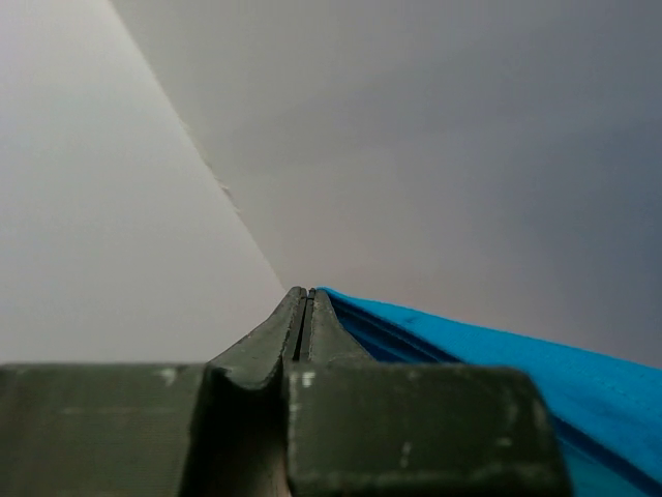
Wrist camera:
Could you estimate how far point (317, 218) is from the camera, in mm? No need to be exact. Write numbers in words. four hundred twelve millimetres
What's the camera's distance to point (68, 49), in mm? No need to be exact. Write numbers in words. three hundred thirty-one millimetres
What's the camera depth reading for point (555, 205), in mm? No need to be exact. Write numbers in words. three hundred one millimetres
For my depth test, please say which of point (320, 46) and point (349, 159) is the farther object. point (349, 159)
Compute the norm of the vector from point (320, 46) to point (555, 205). (in mm) No need to be exact. Write numbers in words. two hundred fourteen millimetres
